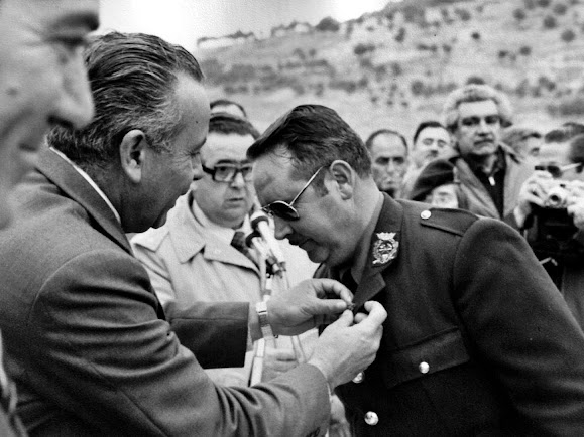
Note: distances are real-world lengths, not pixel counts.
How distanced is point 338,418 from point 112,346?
2279mm

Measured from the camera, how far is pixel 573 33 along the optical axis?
306 inches

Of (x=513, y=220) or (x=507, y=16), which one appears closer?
(x=513, y=220)

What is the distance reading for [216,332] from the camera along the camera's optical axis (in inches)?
116

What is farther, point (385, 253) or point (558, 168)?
point (558, 168)

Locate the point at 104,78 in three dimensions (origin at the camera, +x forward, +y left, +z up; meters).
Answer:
(2.27, 0.49, 0.37)

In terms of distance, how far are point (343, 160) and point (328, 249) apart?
293 mm

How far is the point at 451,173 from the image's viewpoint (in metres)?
5.14

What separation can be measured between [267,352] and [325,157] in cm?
122

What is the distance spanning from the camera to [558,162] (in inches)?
175

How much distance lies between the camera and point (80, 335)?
1.87m

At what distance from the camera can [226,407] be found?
206 cm

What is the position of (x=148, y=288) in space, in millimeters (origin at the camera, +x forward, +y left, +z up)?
(2071, 344, -168)

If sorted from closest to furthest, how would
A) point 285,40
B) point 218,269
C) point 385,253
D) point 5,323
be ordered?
point 5,323, point 385,253, point 218,269, point 285,40

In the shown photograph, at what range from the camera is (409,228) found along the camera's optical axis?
271cm

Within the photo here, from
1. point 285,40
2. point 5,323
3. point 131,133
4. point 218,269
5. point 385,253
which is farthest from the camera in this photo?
point 285,40

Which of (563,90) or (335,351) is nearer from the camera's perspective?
(335,351)

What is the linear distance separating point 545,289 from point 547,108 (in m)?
5.56

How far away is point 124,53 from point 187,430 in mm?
1004

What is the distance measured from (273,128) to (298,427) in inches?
43.2

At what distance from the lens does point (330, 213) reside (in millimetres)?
2787

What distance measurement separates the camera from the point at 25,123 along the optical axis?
1.04 metres

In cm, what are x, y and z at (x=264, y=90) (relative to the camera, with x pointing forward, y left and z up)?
(721, 23, 107)
